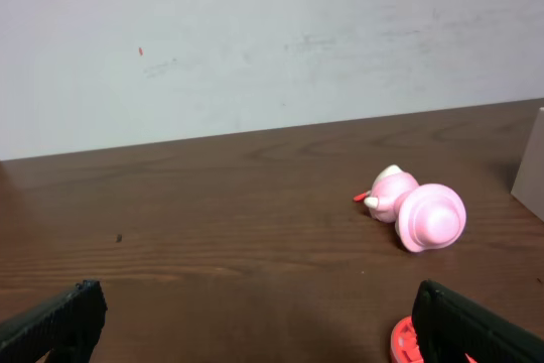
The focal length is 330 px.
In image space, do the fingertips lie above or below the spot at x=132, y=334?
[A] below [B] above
[B] above
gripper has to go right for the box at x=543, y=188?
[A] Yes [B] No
[A] Yes
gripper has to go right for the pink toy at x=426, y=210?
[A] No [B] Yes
[B] Yes
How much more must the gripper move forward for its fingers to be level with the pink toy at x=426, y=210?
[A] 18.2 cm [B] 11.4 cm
[A] 18.2 cm
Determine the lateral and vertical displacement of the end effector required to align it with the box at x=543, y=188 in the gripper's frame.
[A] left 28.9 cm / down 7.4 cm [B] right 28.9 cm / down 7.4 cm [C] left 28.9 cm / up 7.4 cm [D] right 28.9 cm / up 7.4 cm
[B] right 28.9 cm / down 7.4 cm
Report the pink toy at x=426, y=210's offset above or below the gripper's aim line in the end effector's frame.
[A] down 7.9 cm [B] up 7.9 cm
[A] down 7.9 cm
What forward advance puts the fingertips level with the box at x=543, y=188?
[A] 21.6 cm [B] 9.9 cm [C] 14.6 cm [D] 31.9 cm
[A] 21.6 cm
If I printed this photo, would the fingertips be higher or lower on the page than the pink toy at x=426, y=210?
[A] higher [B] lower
[B] lower
